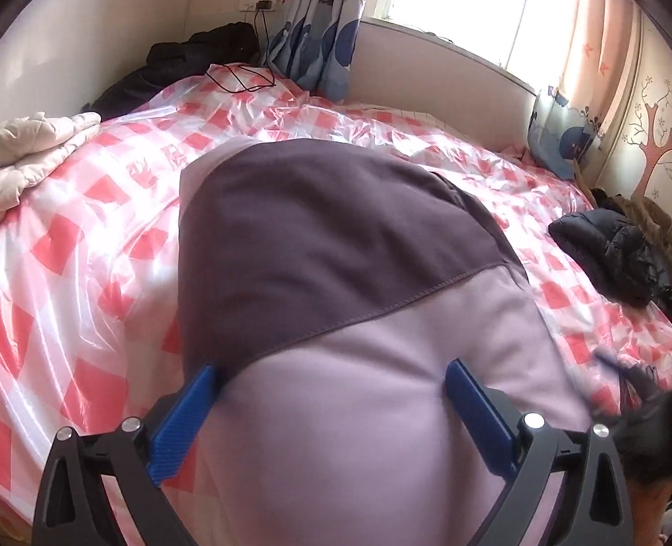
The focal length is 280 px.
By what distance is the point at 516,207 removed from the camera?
66.0 centimetres

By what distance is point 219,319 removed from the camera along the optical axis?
112 millimetres

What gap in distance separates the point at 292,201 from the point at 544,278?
1.679 ft

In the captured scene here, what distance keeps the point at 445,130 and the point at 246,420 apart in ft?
3.754

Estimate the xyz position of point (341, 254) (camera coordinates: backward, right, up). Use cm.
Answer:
(-13.1, 0.3, 0.9)

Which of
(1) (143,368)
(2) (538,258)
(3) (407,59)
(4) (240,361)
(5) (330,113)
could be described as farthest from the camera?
(3) (407,59)

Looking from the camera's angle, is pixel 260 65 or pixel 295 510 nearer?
pixel 295 510

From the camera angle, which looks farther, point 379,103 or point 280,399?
point 379,103

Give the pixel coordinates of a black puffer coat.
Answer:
[610,257]

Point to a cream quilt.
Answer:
[25,153]

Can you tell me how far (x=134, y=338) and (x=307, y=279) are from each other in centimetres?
19.0

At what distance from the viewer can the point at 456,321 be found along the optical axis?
12.7 centimetres

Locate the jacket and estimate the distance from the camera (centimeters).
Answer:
(345, 311), 11.7 centimeters

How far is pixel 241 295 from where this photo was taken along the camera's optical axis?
115mm

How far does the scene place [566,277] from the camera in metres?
0.446

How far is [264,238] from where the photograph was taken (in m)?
0.127

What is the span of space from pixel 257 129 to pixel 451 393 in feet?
2.283

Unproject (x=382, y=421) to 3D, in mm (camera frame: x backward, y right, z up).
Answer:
(-93, 18, -56)

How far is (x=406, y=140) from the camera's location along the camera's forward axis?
0.732 meters

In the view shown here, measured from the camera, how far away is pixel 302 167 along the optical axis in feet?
0.497
